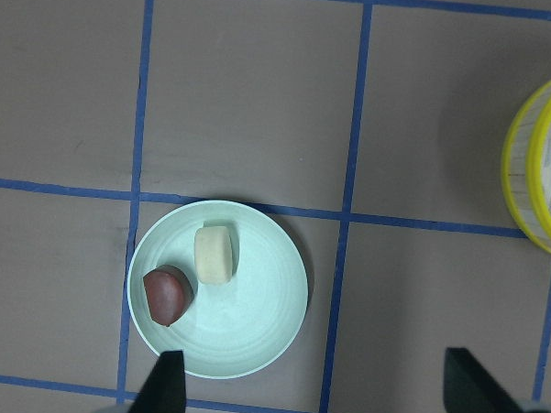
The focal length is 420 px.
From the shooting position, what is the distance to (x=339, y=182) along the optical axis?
18.82 inches

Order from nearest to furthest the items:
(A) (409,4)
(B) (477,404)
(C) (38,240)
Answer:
(B) (477,404) → (A) (409,4) → (C) (38,240)

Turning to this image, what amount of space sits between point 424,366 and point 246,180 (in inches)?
11.74

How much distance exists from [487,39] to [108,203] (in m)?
0.462

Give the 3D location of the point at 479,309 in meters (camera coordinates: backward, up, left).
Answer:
(-0.481, -0.118, -0.232)

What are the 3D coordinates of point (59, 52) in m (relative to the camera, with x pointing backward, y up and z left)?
(-0.483, 0.175, 0.246)

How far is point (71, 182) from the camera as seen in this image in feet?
1.617

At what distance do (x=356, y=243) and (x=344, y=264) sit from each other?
28 millimetres

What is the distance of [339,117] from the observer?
1.551 feet

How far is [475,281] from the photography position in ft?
1.572

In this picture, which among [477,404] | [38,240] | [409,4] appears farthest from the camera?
[38,240]

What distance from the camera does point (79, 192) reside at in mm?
493

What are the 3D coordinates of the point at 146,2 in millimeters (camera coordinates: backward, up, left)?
(-474, 229, 144)

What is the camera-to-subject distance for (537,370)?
483 mm

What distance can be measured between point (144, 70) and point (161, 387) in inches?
16.86

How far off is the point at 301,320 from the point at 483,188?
251 mm

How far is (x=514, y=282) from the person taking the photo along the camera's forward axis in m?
0.477

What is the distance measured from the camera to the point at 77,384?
51.0 centimetres

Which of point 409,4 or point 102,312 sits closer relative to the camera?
point 409,4

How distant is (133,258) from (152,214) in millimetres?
55

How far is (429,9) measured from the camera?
460mm

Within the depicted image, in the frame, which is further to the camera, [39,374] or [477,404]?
[39,374]

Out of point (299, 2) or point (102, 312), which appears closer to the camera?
point (299, 2)
